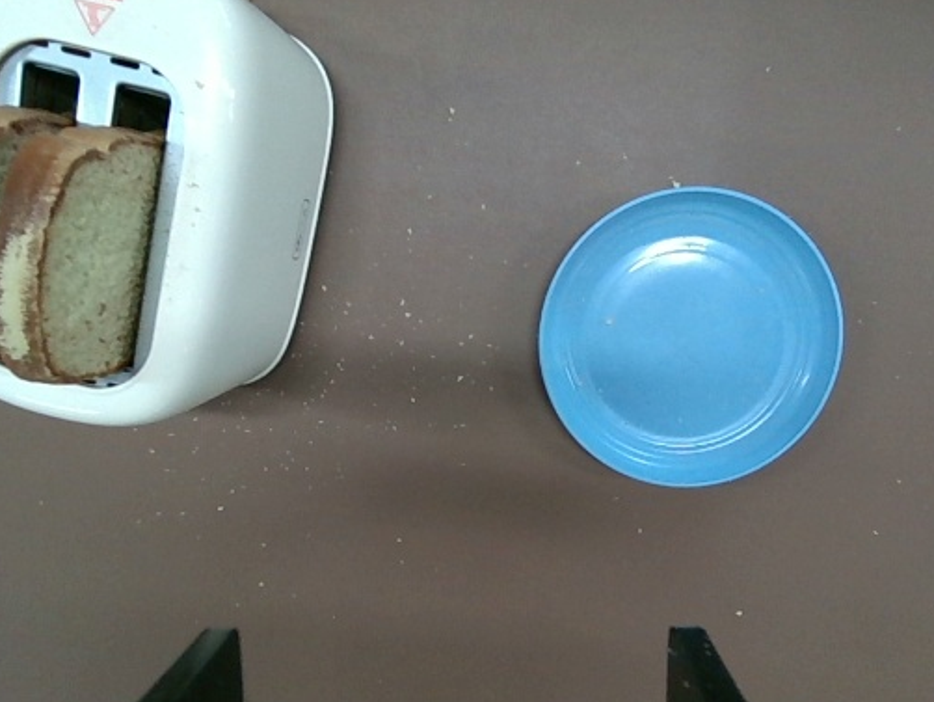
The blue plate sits 0.487 meters from the camera.
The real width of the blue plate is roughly 0.198 meters.
